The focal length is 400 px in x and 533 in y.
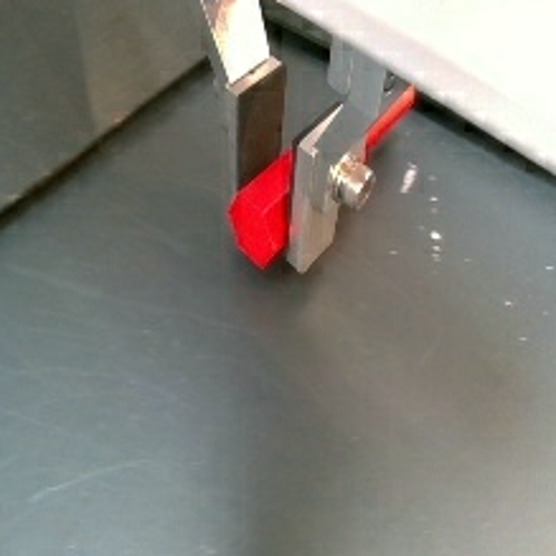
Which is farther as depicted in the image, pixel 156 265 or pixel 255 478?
pixel 156 265

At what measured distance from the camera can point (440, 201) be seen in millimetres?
179

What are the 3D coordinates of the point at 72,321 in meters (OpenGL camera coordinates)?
(-0.074, -0.012, -0.137)

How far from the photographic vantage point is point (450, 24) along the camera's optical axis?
6.6 cm

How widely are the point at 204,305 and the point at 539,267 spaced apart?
13.2 cm

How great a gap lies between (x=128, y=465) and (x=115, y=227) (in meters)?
0.078

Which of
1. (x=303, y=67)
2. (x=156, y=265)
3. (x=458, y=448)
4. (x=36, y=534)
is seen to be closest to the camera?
(x=36, y=534)

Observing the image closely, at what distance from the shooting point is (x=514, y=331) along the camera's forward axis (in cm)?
14.7

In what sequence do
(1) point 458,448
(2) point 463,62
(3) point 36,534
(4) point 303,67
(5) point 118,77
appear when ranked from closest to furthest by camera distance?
(2) point 463,62
(3) point 36,534
(1) point 458,448
(5) point 118,77
(4) point 303,67

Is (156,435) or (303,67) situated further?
(303,67)

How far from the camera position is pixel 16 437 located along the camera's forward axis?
11.5 cm

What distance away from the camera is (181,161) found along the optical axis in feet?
0.603

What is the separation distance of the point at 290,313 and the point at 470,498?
70 millimetres

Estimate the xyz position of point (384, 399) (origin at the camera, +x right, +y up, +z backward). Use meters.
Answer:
(0.034, -0.030, -0.130)

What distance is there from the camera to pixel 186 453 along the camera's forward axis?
117mm

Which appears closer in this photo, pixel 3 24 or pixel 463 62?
pixel 463 62

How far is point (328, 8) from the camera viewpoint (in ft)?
0.254

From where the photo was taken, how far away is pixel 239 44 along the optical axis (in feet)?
0.427

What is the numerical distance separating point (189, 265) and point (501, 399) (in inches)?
4.51

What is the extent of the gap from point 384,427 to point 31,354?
119mm

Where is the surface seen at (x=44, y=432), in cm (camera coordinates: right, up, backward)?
(-7.2, -3.6, -11.7)

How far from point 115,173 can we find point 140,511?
115 millimetres

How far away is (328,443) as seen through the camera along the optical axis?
4.78 inches
